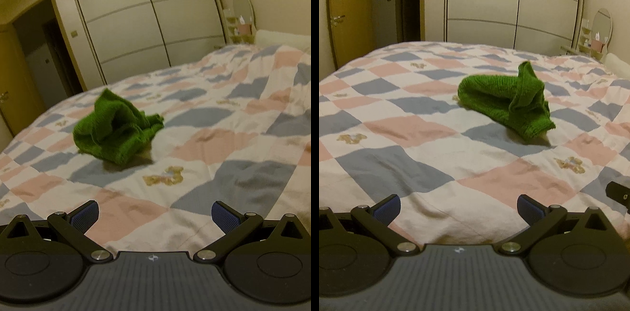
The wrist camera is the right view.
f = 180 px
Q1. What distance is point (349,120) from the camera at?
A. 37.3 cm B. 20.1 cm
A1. A. 37.3 cm

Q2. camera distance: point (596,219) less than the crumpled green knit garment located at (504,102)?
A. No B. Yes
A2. B. Yes

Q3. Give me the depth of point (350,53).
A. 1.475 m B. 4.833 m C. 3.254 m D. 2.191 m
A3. A. 1.475 m

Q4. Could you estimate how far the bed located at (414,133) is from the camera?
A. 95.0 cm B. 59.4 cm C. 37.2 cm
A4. C. 37.2 cm

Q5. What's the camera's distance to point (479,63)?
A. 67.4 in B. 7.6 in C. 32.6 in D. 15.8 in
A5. C. 32.6 in

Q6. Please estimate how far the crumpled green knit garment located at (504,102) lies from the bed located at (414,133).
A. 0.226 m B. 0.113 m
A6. A. 0.226 m

